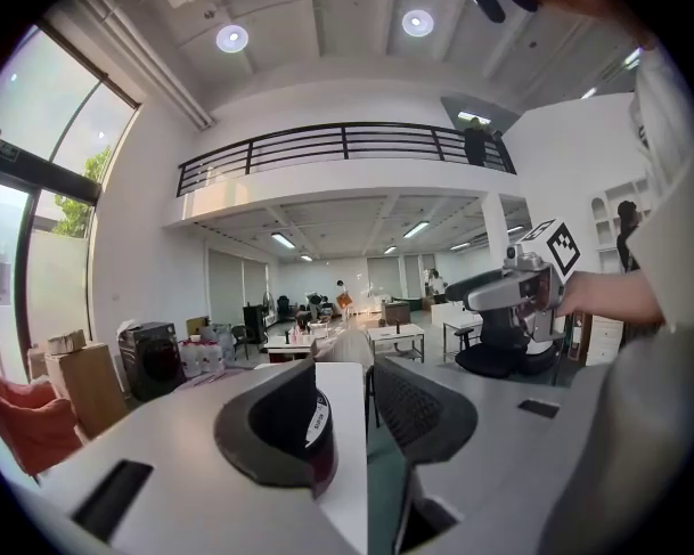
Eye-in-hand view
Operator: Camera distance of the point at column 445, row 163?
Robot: Roughly 2054 mm.
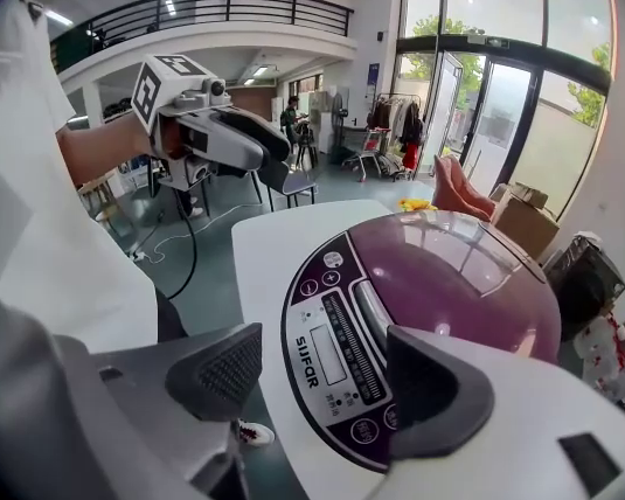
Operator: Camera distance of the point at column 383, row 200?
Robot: Roughly 2414 mm.
